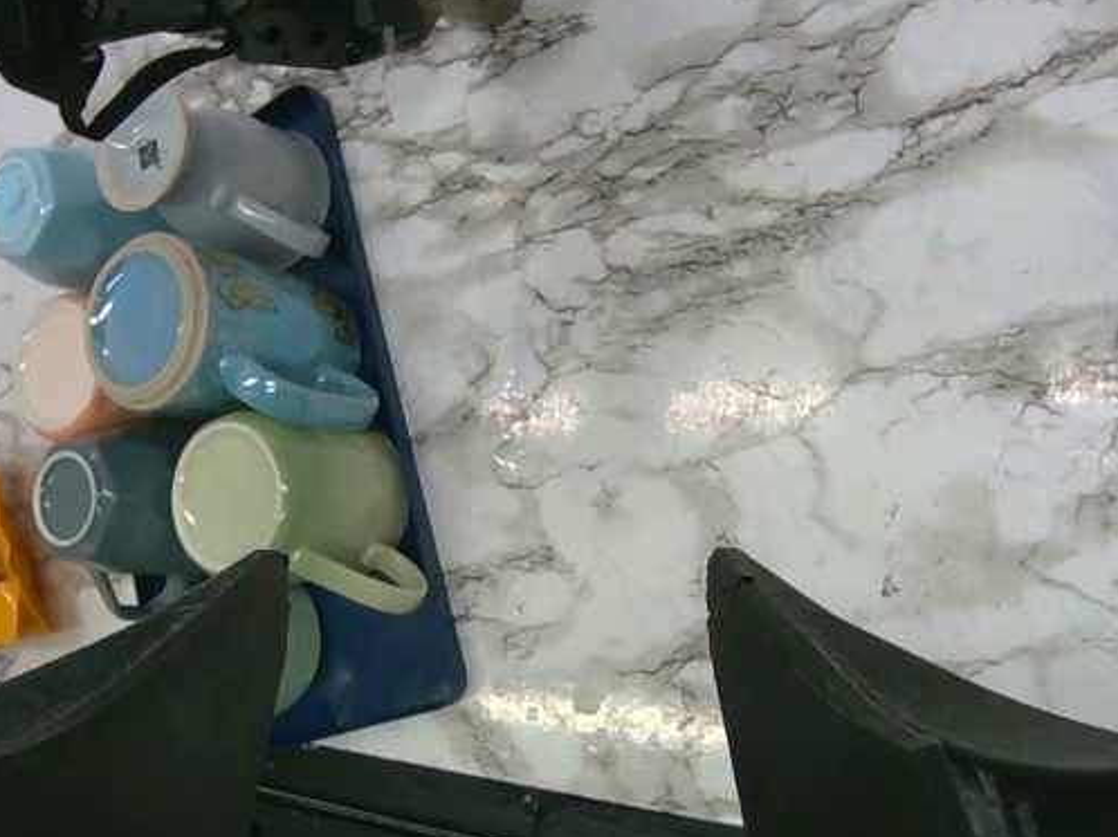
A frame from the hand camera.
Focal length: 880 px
Prompt: Width of the blue mug seen at (198,330) please. Report lengths in cm.
Response: ~7.2 centimetres.

Prompt: Distance of the dark teal cup seen at (104,485) from the lens, in cm?
Response: ~42.0 centimetres.

Prompt: Along whichever side is longest, how long is the blue mug seen at (198,330), in cm?
Response: ~13.2 centimetres.

Prompt: Now find how far the blue tray seen at (387,667) is from the blue mug seen at (198,330). Report lengths in cm.
Response: ~19.8 centimetres.

Prompt: What distance is the blue tray seen at (387,667) from the camera at, in cm?
Response: ~46.8 centimetres.

